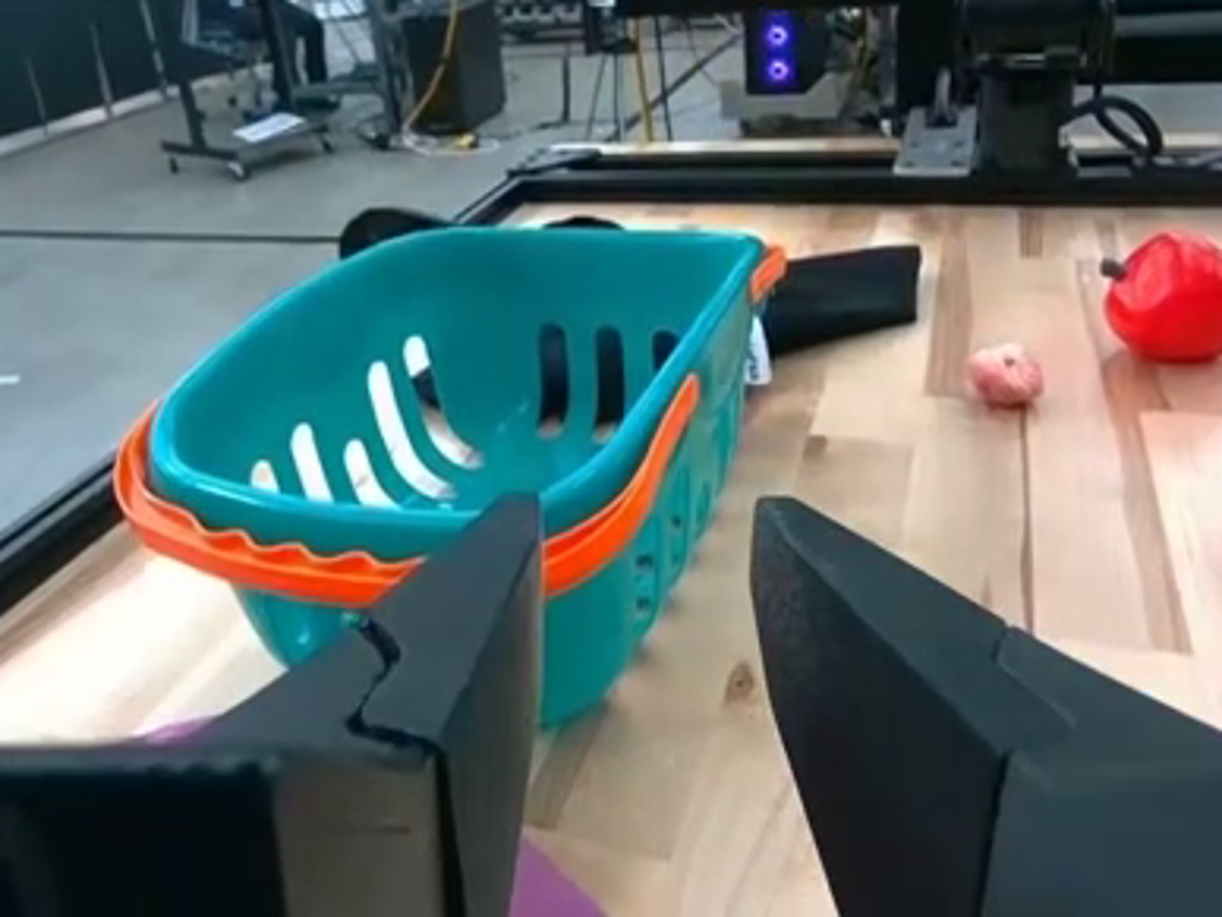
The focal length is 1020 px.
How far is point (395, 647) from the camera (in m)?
0.07
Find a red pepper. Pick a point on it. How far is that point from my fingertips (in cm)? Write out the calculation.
Where the fingertips would meet: at (651, 538), depth ≈ 11.0 cm
Red pepper: at (1182, 304), depth ≈ 45.3 cm
Forward = object depth - fingertip depth = 45.3 - 11.0 = 34.3 cm
Right of the fingertips ≈ 27.0 cm
Down from the fingertips ≈ -4.4 cm
Total distance = sqrt(forward^2 + right^2 + down^2) = sqrt(34.3^2 + 27.0^2 + (-4.4)^2) = 43.9 cm
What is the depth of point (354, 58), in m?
5.14
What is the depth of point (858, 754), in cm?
7.8
